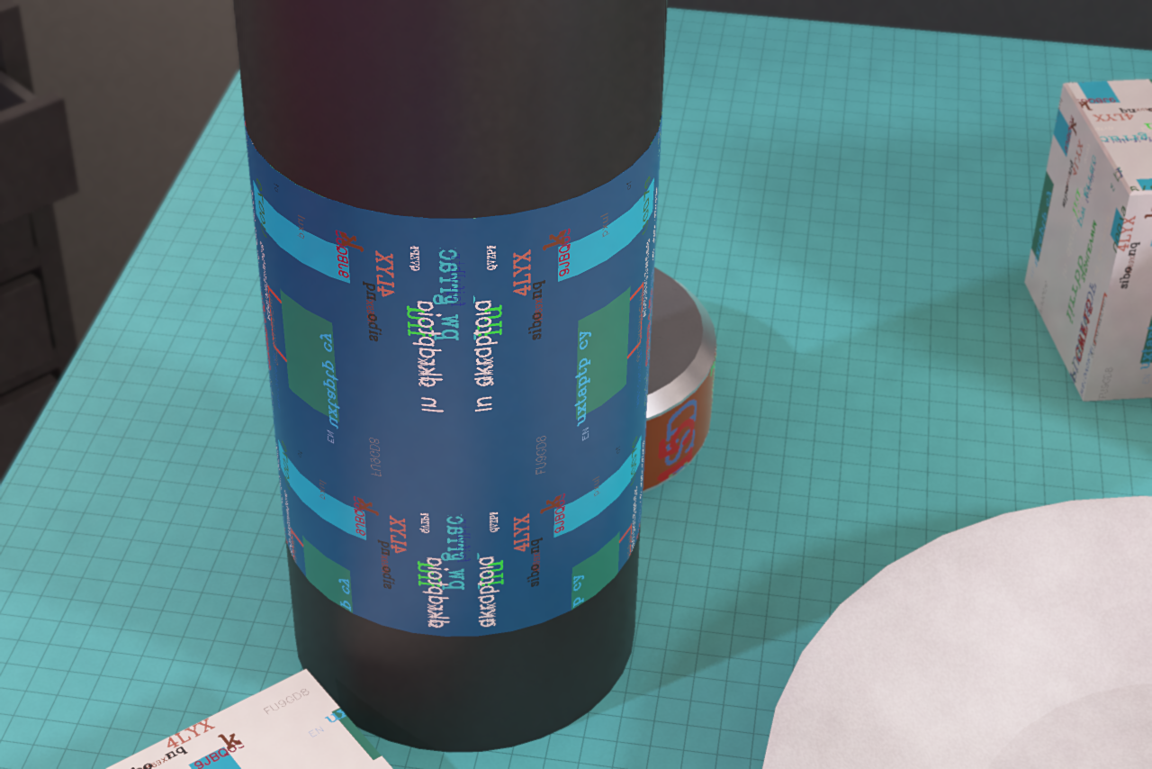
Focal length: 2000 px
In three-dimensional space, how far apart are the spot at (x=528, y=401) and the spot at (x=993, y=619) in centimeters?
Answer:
15.3 centimeters
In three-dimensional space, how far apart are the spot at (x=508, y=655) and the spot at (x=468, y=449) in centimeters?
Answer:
6.4 centimeters
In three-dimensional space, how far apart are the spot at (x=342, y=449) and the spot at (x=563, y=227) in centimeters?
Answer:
7.5 centimeters
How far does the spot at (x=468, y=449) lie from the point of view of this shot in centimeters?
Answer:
42.5 centimeters
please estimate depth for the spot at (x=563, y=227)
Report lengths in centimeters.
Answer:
39.7 centimeters
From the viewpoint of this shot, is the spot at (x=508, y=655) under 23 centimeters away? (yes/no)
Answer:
No
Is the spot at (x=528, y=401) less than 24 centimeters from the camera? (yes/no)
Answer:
No
